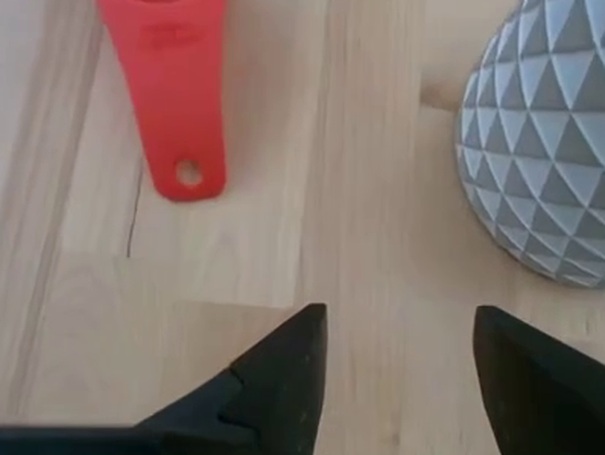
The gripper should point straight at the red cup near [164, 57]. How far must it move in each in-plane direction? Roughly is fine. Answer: Left: 8 cm, up: 5 cm.
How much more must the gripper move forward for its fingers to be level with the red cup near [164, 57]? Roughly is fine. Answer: Approximately 10 cm.
